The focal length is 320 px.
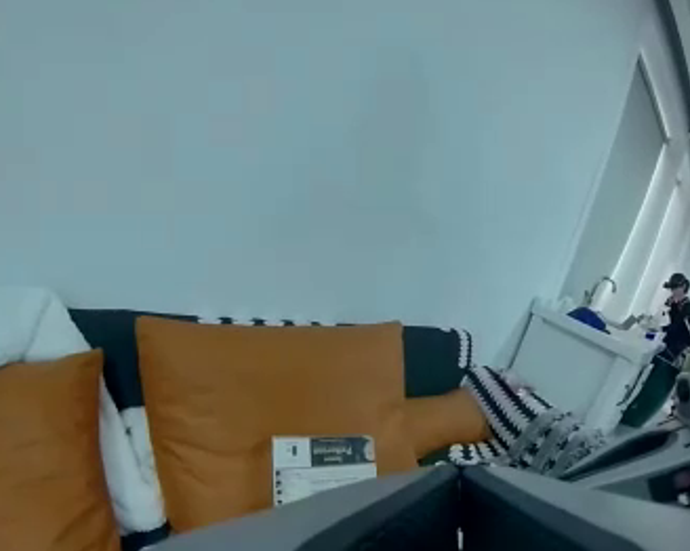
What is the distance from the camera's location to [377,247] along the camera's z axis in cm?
79.4

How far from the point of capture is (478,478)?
8.0cm

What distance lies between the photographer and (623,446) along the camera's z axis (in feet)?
0.48

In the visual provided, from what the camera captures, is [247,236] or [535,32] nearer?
[247,236]

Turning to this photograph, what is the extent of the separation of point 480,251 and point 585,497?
986mm

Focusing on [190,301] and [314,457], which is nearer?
[314,457]

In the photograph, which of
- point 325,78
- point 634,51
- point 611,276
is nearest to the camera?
point 325,78

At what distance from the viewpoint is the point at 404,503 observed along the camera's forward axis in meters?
0.07

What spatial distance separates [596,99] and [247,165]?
1.38 m

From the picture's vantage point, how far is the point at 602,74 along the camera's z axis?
0.97 m

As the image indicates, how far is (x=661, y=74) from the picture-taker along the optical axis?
130.6 cm

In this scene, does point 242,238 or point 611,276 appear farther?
point 611,276

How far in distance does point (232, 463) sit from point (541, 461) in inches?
29.15

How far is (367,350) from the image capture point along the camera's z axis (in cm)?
66.2

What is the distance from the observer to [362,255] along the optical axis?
78.4 centimetres

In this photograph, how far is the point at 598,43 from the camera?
2.958 feet

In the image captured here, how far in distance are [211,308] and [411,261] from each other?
0.50m

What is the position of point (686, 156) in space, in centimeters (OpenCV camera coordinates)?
(321.0, -136.0, 190.7)

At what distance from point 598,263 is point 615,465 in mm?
2304

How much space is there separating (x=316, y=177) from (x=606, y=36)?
1424mm

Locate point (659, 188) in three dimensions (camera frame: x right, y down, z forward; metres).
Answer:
(2.800, -0.944, 1.988)

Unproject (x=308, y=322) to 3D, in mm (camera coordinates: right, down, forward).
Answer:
(-88, 110, 765)

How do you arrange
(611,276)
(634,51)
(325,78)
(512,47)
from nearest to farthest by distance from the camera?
(325,78) < (512,47) < (634,51) < (611,276)
